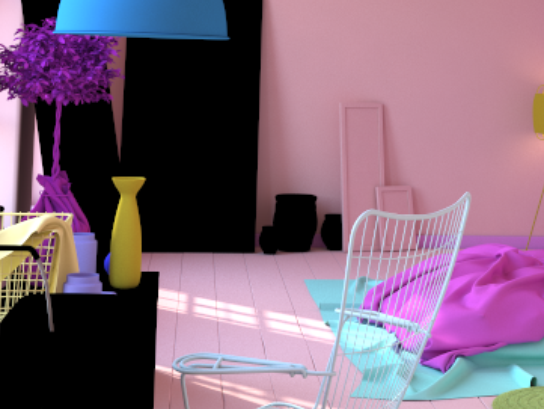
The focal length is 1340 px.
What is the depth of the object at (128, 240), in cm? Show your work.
Opposite edges: (127, 176), (122, 289)
True size ≈ 40.1 cm
Apparent size = √((127 − 122)² + (289 − 176)²) = 113 px
Depth = focal length × true size / apparent size = 1340 × 40.1 / 113 = 475.5 cm
